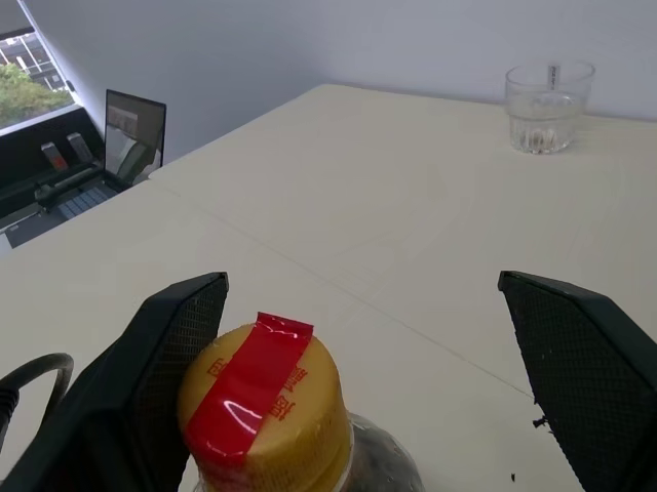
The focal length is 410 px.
For the point at <366, 202> and the point at <403, 344>, whose distance to the camera is larger?
A. the point at <403, 344> B. the point at <366, 202>

B

How far from the point at <544, 108> is the point at <282, 330>?
A. 45 cm B. 30 cm

A

Depth to the point at <544, 108>, please.
A. 27 cm B. 42 cm

B

